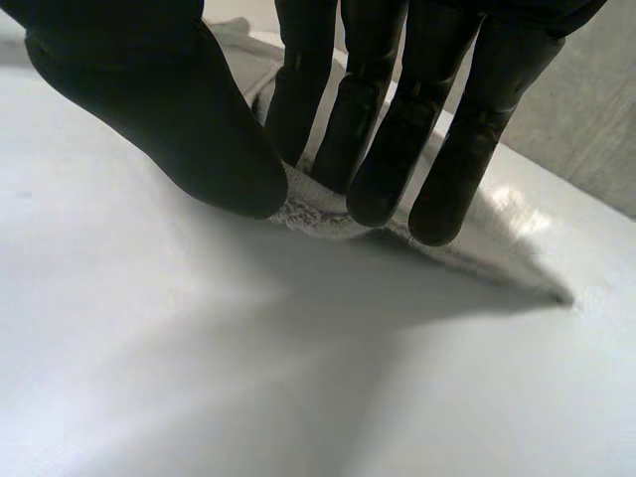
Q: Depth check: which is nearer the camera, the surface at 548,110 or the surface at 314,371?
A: the surface at 314,371
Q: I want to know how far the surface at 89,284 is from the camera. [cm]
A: about 21.4 cm
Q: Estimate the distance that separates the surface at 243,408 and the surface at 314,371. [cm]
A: about 4.1 cm
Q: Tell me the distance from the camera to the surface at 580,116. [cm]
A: about 51.7 cm
